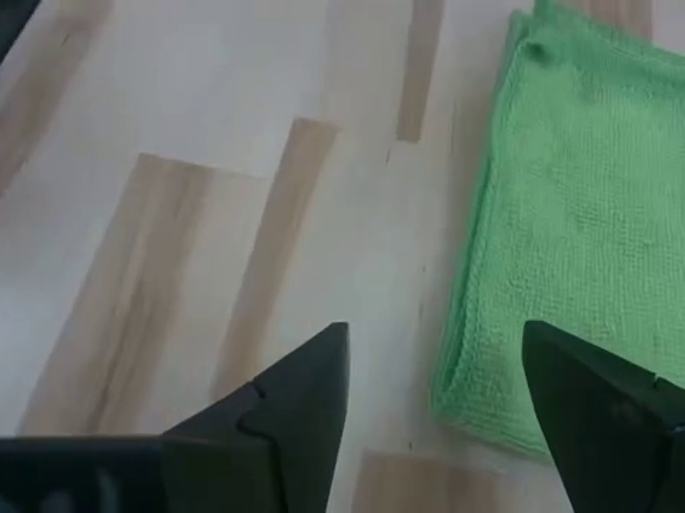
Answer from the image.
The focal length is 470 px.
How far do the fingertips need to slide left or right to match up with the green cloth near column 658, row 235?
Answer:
Looks like 80 millimetres right.
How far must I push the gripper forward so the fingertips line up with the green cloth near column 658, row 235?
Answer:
55 millimetres forward.
